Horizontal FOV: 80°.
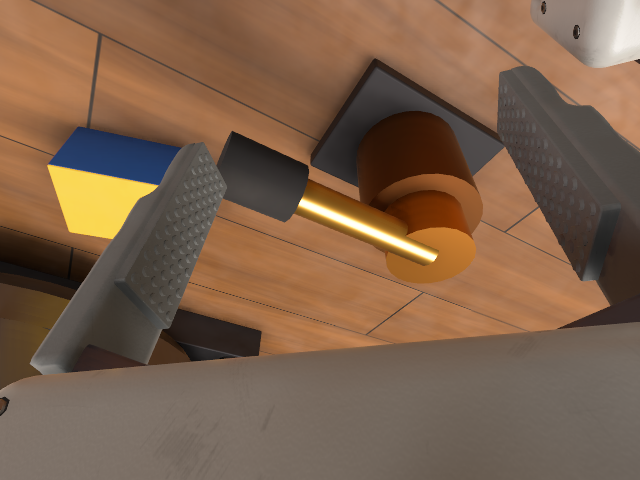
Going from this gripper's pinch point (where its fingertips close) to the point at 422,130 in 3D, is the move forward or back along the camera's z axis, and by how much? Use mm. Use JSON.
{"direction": "forward", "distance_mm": 109}

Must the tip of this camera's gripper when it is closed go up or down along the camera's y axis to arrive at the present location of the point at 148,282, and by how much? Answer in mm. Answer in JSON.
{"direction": "down", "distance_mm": 49}

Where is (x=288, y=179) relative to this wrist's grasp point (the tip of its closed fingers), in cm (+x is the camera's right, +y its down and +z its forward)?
(-2.4, 0.9, 4.0)

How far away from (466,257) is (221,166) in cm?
14.8

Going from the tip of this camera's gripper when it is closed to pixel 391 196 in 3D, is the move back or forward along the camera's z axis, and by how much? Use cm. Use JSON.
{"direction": "forward", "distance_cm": 9.1}

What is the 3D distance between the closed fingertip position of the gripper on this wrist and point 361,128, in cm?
14.4

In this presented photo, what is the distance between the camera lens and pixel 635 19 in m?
0.111

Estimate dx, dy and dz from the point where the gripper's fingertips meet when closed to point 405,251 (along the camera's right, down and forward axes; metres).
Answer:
(0.039, 0.044, 0.076)

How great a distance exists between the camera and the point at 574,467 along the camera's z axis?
35 millimetres

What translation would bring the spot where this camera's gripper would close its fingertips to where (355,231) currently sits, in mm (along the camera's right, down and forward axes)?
(10, 33, 64)

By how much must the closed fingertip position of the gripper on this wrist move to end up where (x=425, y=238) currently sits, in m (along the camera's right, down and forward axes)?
(0.050, 0.037, 0.073)

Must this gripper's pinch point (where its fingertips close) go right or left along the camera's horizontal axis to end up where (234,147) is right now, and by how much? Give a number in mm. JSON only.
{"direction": "left", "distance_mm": 47}

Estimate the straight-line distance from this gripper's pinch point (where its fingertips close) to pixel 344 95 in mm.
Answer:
149

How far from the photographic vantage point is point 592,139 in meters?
0.085

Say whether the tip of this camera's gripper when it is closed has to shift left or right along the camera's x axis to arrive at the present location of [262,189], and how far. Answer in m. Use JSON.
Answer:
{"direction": "left", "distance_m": 0.036}

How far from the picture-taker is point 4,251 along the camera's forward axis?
0.406m

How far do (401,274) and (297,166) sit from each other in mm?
99

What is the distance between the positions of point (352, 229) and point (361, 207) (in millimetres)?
13

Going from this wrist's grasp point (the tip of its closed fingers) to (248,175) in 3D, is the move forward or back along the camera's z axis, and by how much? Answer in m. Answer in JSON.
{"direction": "forward", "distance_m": 0.033}

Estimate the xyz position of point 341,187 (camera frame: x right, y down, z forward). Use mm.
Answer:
(19, -46, 337)
